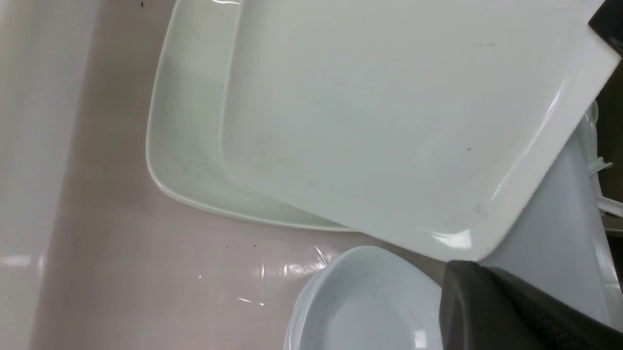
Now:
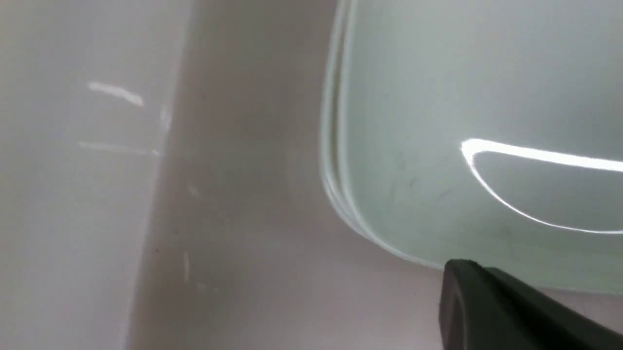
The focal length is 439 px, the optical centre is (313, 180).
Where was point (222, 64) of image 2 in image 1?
[110, 133]
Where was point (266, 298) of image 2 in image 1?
[134, 243]
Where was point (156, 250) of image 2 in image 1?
[73, 219]
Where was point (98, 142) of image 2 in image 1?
[46, 167]
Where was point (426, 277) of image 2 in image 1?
[226, 231]
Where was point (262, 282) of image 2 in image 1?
[131, 235]
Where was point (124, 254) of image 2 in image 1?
[56, 221]
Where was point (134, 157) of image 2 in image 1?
[63, 174]
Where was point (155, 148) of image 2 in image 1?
[74, 171]
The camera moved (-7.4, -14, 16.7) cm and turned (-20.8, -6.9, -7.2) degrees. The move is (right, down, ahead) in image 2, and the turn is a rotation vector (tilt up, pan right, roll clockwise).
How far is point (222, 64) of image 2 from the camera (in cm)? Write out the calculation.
In image 1: (110, 133)
Lens distortion: small
Without the rotation = (110, 133) rotated by (20.8, 6.9, 7.2) degrees = (169, -61)
Shift in y = -61 - 64 = -125 px
Pixels from centre = -61 - 180 = -241 px
Depth = (focal length · move down - pixels from centre · move ahead) / shift = (439 · (-14) - (-241) · 16.7) / (-125) = (-6146 - (-4024.7)) / (-125) = -2121.3 / (-125) = 17.0 cm
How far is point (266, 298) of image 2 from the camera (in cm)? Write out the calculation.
In image 1: (134, 243)
Lens distortion: small
Without the rotation = (134, 243) rotated by (20.8, 6.9, 7.2) degrees = (194, 63)
Shift in y = 63 - 298 = -235 px
Pixels from centre = 63 - 180 = -117 px
Depth = (focal length · move down - pixels from centre · move ahead) / shift = (439 · (-14) - (-117) · 16.7) / (-235) = (-6146 - (-1953.9)) / (-235) = -4192.1 / (-235) = 17.8 cm
